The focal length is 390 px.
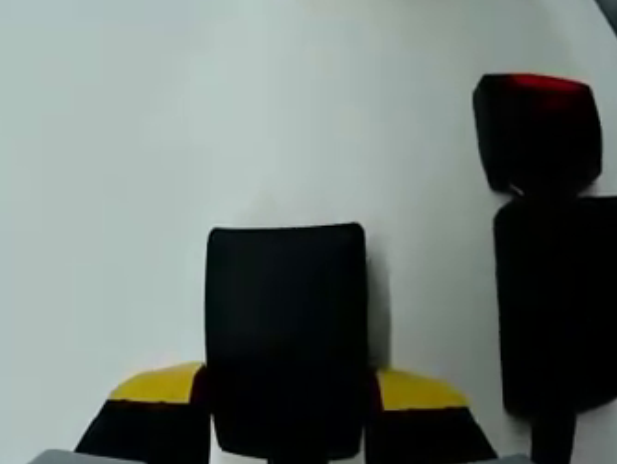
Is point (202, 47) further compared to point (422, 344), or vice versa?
point (202, 47)

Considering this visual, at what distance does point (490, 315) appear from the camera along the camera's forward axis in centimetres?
13.4

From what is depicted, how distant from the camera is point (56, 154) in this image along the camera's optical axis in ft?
0.563

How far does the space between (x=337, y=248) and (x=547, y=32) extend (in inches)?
6.79

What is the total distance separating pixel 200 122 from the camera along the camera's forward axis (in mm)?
167

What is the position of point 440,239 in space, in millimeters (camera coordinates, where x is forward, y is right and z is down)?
(143, 50, 4)

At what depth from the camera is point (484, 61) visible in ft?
0.533

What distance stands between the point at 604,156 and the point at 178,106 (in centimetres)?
20.6

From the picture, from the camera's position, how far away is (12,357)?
0.144 metres

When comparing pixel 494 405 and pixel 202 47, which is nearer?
pixel 494 405

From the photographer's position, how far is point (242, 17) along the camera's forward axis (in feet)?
0.602

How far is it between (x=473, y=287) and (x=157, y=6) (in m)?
0.225

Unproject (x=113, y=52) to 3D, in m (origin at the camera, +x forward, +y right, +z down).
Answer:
(0.187, -0.112, -0.101)

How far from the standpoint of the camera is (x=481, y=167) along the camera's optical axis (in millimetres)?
149

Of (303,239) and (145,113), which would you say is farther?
(145,113)

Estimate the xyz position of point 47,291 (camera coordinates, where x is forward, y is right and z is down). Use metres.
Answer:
(0.152, -0.120, 0.032)

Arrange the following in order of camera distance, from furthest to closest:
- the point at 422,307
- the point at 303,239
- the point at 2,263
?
1. the point at 2,263
2. the point at 422,307
3. the point at 303,239

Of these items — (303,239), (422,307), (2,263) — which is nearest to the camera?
(303,239)

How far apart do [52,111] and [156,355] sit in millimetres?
149

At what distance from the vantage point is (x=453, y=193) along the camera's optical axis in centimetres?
14.7

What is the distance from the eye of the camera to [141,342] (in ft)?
0.468

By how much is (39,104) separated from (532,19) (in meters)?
0.291

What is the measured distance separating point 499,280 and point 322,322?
0.062 m
